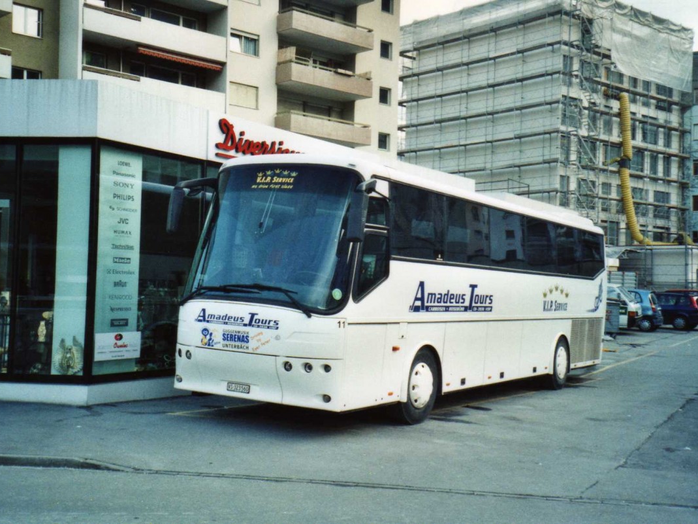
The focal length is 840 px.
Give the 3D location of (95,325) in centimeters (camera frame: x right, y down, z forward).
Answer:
(-343, 86, 1132)

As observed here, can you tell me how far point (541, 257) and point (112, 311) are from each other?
24.4 ft

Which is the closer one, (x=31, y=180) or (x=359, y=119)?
(x=31, y=180)

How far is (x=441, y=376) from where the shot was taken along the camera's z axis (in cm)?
1142

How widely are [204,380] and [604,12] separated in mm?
56250

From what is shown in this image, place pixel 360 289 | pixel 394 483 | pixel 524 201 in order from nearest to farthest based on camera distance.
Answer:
pixel 394 483, pixel 360 289, pixel 524 201

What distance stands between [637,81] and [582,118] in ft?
34.6

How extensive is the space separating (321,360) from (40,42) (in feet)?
92.4

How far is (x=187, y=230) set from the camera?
13.0m

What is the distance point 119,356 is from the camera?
11.6 m

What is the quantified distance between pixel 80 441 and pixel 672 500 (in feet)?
18.7

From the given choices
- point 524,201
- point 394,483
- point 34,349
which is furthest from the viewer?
point 524,201

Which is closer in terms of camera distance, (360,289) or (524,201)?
(360,289)

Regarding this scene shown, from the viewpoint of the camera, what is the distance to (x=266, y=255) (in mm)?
9561

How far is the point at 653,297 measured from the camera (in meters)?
36.6

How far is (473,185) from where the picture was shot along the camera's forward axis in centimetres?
2665

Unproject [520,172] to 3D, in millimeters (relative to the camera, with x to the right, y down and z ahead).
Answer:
(12147, -6329, 59787)

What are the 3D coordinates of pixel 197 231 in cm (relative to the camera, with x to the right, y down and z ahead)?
(-240, -48, 1326)

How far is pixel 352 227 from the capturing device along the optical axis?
8.91 meters

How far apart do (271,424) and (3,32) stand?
26928mm

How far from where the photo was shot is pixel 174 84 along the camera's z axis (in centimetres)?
3474

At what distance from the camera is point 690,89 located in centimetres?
6249

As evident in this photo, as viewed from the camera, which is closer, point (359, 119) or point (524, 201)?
point (524, 201)
